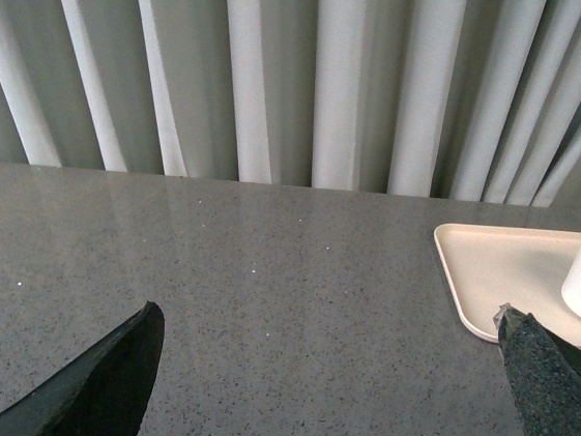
<question>Quick one: the spot at pixel (61, 243) nearer the lens than the spot at pixel (35, 205)? Answer in JSON.</question>
<answer>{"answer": true}</answer>
<question>Work out which of the spot at pixel (380, 411) and the spot at pixel (403, 127) is closer to the camera. Answer in JSON.</question>
<answer>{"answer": "spot at pixel (380, 411)"}</answer>
<question>Estimate the camera's range to the spot at pixel (168, 121). Answer in centimetres. Roughly is fine. Answer in JSON.</question>
<answer>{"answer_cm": 67}</answer>
<question>Tell me the distance between the spot at pixel (61, 243) and the spot at pixel (412, 165). Answer in centimetres. Roughly is fine. Answer in JSON.</question>
<answer>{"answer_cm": 53}</answer>
